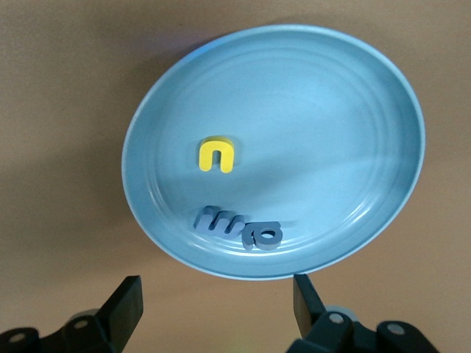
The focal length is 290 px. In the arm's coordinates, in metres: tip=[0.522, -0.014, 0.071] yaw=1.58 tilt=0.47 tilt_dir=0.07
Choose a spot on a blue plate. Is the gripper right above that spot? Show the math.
Blue plate: pixel (319, 115)
Spot straight below the gripper: (219, 203)
Offset right in the image ≈ 0.069 m
Offset up in the image ≈ 0.070 m
Image right, in the arm's axes = (cos(yaw), sin(yaw)) = (cos(1.58), sin(1.58)) = (-0.009, 1.000)
Image up, in the arm's axes = (-sin(yaw), cos(yaw)) = (-1.000, -0.009)
Move = offset right · image right + offset up · image up = 0.069 · (-0.009, 1.000) + 0.070 · (-1.000, -0.009) = (-0.071, 0.068) m
Target = tip + move = (0.522, -0.014) + (-0.071, 0.068) = (0.451, 0.054) m
Distance to move = √((-0.071)² + 0.068²) = 0.098 m
Lined up (within 0.02 m)? 0.098 ≥ 0.02, so no
